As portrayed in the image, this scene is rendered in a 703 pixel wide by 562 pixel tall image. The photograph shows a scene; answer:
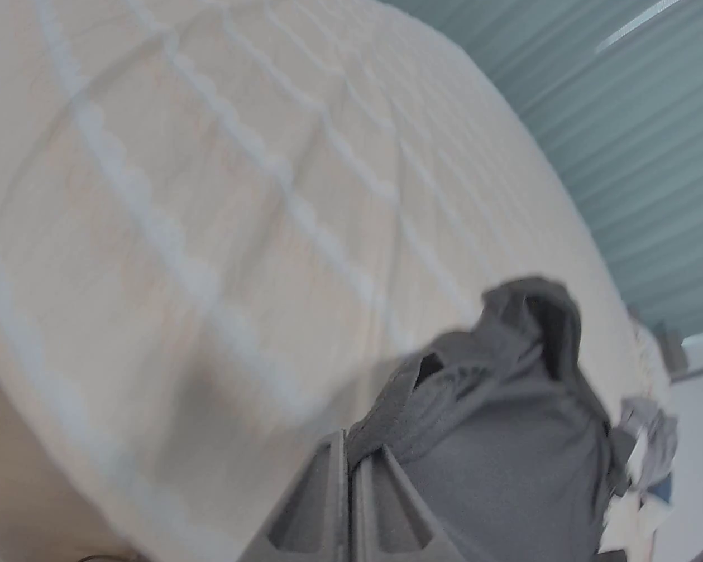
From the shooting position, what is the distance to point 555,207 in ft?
2.085

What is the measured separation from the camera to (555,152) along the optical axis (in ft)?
3.988

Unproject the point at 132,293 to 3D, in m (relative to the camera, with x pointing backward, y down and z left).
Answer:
(-0.101, 0.004, 0.090)

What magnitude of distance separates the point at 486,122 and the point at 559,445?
59.4cm

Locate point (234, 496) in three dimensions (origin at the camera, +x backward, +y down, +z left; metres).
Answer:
(-0.095, 0.088, 0.048)

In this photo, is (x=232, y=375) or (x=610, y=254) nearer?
(x=232, y=375)

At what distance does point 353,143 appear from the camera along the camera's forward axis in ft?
0.727

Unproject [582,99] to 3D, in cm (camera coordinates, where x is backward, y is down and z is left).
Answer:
(-100.7, -86.8, -108.9)

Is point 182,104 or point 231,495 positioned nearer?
point 231,495

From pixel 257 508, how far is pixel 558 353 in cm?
29.4

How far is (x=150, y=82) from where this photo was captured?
0.133 m

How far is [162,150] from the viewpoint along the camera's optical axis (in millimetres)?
127

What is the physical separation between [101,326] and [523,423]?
0.296 meters

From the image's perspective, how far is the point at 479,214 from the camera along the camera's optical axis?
1.012 ft

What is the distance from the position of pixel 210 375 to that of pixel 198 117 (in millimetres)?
145

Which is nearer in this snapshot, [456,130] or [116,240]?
[116,240]

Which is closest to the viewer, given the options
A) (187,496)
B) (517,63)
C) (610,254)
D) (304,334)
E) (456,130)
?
(187,496)

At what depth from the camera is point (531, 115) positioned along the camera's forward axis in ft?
3.924

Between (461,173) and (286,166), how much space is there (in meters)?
0.240

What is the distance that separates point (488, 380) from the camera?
18.9 centimetres

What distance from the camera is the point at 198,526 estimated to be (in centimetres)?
8.4

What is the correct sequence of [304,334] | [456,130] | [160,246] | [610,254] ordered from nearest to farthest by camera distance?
[160,246], [304,334], [456,130], [610,254]

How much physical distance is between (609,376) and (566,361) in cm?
39.9
